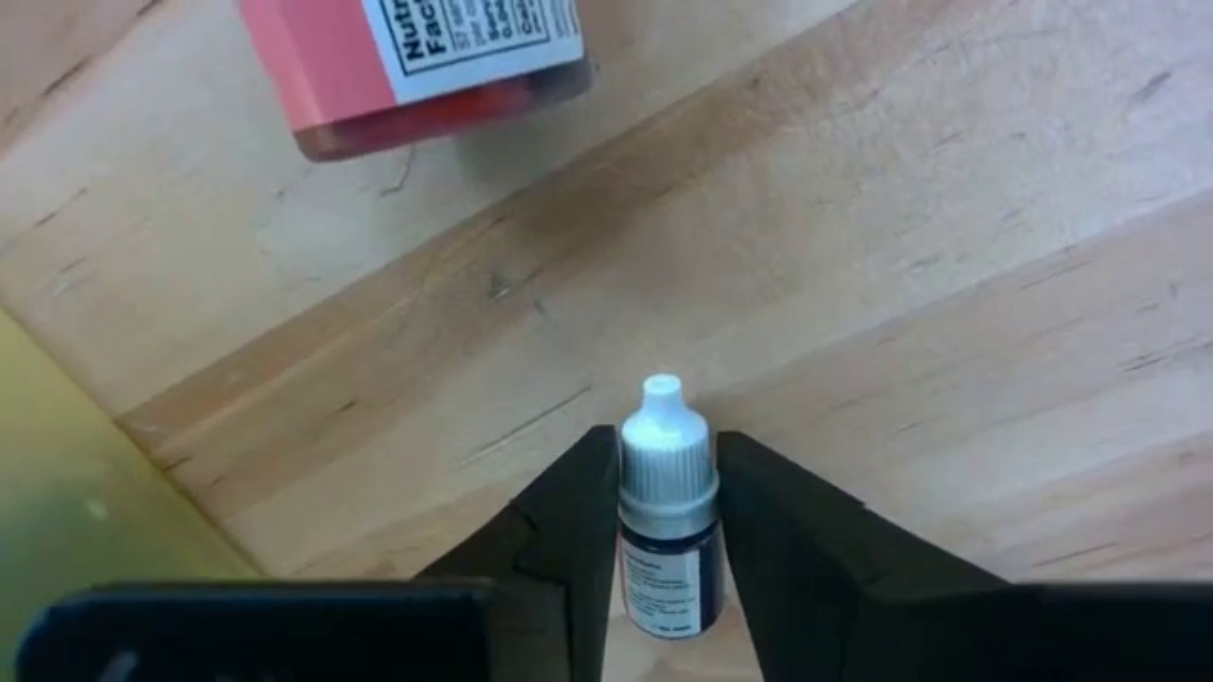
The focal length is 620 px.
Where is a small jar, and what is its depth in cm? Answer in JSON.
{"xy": [398, 72], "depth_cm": 5.6}
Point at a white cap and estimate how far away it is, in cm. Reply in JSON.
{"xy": [668, 482], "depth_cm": 9.8}
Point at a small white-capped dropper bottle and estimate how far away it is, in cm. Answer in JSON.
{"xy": [671, 557], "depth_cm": 10.3}
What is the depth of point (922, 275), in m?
0.098
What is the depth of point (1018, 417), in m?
0.109
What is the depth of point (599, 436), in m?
0.102
